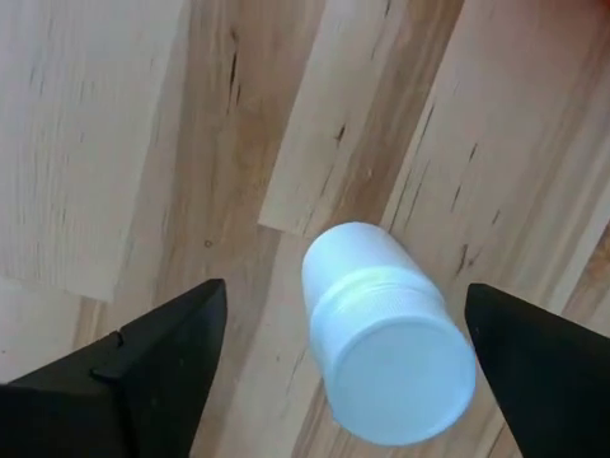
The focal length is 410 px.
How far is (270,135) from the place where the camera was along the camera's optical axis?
5.71 inches

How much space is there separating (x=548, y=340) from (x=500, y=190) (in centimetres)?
9.2

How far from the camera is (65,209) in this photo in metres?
0.149

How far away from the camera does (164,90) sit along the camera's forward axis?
14.0 cm

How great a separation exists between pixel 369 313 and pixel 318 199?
6.7cm

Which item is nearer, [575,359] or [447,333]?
[575,359]

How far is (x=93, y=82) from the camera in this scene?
13.8 cm

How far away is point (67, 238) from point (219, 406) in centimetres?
8.9

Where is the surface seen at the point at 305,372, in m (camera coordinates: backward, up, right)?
(-0.170, -0.059, 0.000)

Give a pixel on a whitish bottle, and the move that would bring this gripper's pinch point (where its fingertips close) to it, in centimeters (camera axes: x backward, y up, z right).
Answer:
(383, 332), offset (2.0, -0.3, 0.4)

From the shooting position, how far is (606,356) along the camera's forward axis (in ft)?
0.212

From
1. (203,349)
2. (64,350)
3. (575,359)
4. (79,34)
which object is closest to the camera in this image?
(575,359)

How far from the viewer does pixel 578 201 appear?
156 millimetres

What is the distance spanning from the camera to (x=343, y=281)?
10.6 centimetres

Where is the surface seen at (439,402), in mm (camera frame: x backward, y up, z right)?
(-93, -40, 31)

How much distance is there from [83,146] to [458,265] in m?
0.144

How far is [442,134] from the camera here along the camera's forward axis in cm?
14.7

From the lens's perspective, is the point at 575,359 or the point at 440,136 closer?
the point at 575,359
